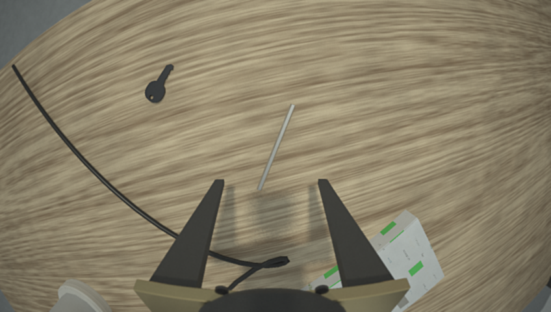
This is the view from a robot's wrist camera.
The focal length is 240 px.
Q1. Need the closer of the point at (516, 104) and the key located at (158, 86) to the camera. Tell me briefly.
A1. The key located at (158, 86), by the look of it.

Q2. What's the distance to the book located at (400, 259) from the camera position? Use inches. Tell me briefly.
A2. About 9 inches from the camera.

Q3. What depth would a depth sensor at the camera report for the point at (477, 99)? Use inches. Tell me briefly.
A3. Somewhere near 9 inches.

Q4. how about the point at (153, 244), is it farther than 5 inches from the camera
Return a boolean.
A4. true

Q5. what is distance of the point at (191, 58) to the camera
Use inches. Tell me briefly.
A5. Around 7 inches.

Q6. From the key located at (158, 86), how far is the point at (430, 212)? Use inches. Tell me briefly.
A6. Somewhere around 12 inches.

